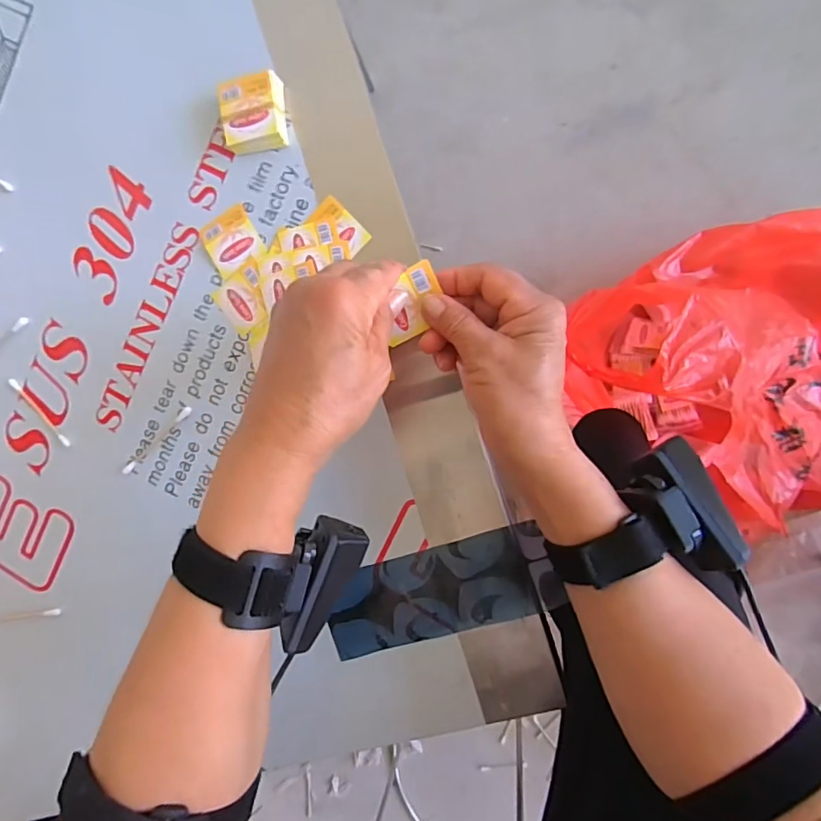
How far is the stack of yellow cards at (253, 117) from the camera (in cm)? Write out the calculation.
Endpoints: (247, 74), (259, 152)
True size ≈ 5.5 cm
Size in pixels = √((259 − 247)² + (152 − 74)²) = 79 px
Focal length ≈ 520 px
Depth = focal length × true size / size in pixels = 520 × 5.5 / 79 = 36.2 cm
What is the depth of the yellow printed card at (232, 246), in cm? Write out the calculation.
Endpoints: (217, 216), (244, 264)
True size ≈ 4.0 cm
Size in pixels = √((244 − 217)² + (264 − 216)²) = 55 px
Depth = focal length × true size / size in pixels = 520 × 4.0 / 55 = 37.8 cm
